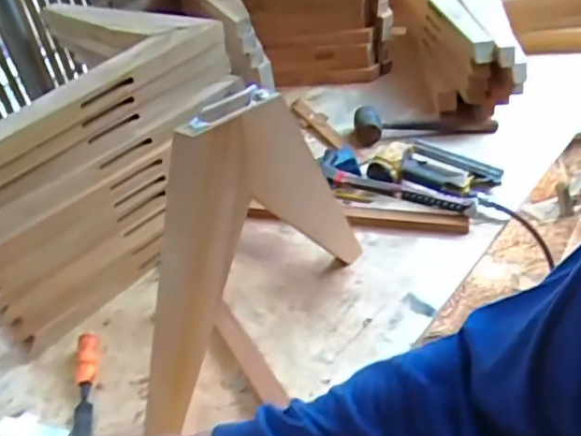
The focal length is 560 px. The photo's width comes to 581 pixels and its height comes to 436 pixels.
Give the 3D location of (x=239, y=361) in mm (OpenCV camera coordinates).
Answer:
(-73, 204, 796)

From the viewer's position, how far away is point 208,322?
0.77 m

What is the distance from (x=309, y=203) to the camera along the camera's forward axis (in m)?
0.78

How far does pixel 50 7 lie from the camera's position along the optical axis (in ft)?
3.79

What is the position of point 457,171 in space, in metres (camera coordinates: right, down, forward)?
(0.335, -0.093, 1.107)

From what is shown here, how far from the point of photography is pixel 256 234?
3.406ft

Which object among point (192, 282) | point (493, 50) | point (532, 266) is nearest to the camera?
point (192, 282)

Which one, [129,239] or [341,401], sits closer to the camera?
[341,401]

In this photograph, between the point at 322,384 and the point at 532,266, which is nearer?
the point at 322,384

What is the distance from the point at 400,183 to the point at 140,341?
1.787 ft

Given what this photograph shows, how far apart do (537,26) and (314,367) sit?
125.8 centimetres

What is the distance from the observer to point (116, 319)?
907mm

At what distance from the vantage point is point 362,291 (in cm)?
91.0

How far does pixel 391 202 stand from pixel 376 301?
224mm

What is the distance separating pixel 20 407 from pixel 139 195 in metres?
0.35

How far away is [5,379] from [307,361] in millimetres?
446

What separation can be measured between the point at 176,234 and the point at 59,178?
0.25 m

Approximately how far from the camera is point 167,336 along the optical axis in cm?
72.6

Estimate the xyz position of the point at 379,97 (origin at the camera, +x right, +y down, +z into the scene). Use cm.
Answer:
(25.6, -34.6, 159.6)

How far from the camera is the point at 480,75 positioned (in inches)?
47.47

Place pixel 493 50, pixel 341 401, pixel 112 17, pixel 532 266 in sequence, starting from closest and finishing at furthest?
pixel 341 401, pixel 112 17, pixel 493 50, pixel 532 266

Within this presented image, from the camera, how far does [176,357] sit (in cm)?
73.7

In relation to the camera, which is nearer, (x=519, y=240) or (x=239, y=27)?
(x=239, y=27)
